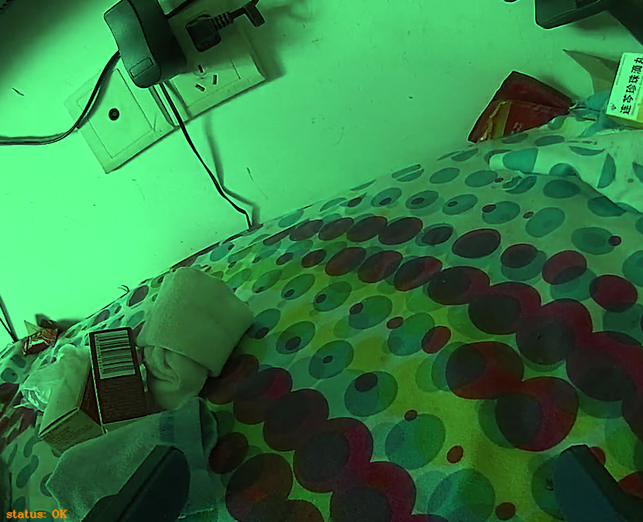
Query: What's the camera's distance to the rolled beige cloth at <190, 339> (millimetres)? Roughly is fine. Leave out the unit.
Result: 226
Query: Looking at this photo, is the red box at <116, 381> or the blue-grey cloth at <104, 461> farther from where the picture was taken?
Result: red box
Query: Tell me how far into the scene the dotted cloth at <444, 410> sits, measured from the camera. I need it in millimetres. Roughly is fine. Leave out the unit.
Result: 154
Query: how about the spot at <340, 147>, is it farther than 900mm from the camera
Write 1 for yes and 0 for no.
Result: 0
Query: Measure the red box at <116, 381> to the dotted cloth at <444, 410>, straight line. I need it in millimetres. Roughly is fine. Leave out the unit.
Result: 174
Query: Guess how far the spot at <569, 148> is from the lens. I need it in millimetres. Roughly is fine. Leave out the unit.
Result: 210
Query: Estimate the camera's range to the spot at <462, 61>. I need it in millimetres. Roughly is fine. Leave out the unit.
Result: 310
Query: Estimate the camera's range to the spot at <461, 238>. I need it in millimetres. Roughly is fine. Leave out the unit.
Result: 241
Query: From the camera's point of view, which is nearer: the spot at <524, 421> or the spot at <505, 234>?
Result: spot at <524, 421>
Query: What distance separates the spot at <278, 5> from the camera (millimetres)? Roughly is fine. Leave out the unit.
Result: 294
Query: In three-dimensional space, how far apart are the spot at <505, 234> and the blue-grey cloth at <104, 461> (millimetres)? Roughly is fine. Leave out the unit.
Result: 236
